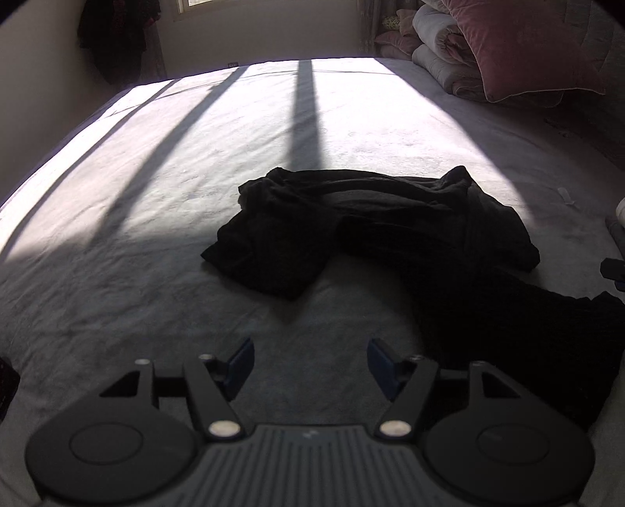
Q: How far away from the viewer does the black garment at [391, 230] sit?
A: 270 millimetres or so.
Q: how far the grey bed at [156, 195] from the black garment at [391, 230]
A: Somewhere around 352 millimetres.
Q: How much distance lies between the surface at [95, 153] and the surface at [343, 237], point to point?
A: ~761 millimetres
